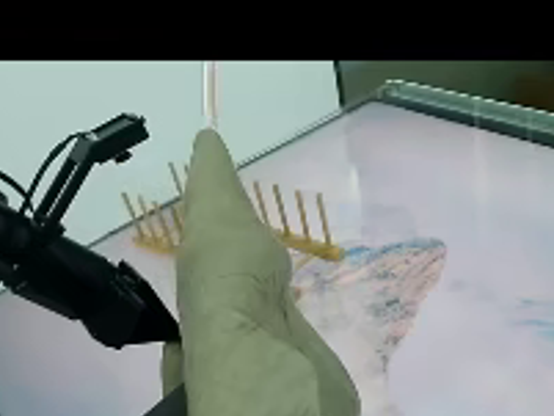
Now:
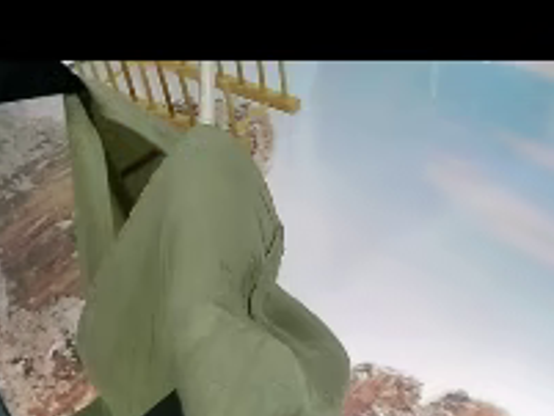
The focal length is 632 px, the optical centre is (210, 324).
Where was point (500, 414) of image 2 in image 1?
out of view
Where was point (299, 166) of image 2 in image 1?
[347, 313]
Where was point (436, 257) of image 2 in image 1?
[490, 401]
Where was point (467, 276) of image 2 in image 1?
out of view
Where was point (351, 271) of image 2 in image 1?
[403, 415]
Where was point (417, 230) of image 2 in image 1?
[468, 373]
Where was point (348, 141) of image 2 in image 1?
[394, 288]
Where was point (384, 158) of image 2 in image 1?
[430, 303]
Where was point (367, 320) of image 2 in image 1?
out of view
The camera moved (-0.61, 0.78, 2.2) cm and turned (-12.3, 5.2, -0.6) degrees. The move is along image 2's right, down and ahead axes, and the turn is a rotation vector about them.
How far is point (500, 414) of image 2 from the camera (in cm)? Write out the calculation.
In image 1: out of view, so can't triangulate
Depth by eye ≈ 51.9 cm
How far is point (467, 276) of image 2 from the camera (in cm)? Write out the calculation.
In image 1: out of view, so can't triangulate
Depth by eye ≈ 61.3 cm
